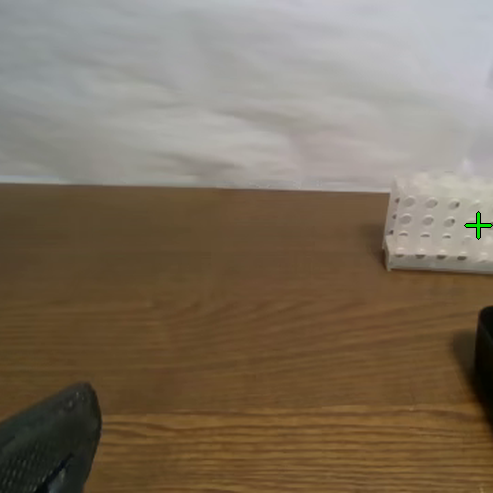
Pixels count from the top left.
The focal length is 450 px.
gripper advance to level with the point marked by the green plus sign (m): 0.362
